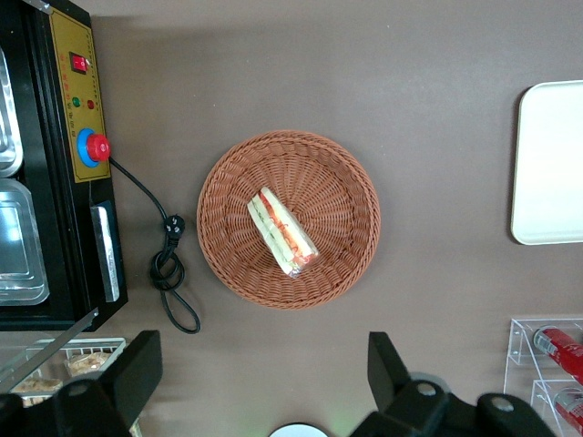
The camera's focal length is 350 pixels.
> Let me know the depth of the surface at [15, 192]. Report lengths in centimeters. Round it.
52 cm
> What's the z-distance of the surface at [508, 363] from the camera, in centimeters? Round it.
67 cm
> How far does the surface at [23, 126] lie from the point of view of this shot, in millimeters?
470 mm
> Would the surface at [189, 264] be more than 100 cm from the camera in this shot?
no
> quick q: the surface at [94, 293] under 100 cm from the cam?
yes
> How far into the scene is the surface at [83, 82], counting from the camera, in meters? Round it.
0.52 m
